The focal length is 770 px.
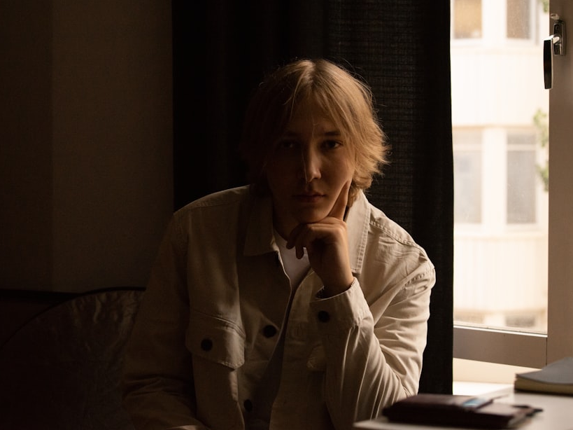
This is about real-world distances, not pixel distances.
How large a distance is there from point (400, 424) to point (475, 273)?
4.16 feet

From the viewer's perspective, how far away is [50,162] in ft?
7.74

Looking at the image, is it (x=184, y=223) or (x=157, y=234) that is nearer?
(x=184, y=223)

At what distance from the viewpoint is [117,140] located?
2360 millimetres

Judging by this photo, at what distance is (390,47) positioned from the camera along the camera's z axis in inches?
77.3

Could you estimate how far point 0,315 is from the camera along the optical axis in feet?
8.10

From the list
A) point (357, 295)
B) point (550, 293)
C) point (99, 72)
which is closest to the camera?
point (357, 295)

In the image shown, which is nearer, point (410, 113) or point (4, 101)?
point (410, 113)

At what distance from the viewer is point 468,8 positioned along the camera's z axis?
2.00m

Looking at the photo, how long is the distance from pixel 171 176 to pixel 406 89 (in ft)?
2.59

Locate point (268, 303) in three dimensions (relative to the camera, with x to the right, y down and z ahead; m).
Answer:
(-0.04, 0.17, 1.52)

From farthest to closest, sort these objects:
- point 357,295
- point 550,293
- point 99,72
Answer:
point 99,72 → point 550,293 → point 357,295

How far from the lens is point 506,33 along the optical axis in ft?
6.27

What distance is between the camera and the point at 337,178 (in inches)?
57.2

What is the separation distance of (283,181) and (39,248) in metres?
1.19

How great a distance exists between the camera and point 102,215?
7.79 feet

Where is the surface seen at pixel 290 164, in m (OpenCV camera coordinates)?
(0.01, -0.10, 1.46)

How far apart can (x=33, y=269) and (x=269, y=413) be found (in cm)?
118

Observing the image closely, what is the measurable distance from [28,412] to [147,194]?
0.72 metres

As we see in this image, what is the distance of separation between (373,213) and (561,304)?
0.57 m

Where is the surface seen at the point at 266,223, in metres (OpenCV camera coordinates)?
(-0.04, 0.02, 1.54)

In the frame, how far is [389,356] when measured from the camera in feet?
4.71

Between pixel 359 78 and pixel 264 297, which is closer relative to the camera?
pixel 264 297
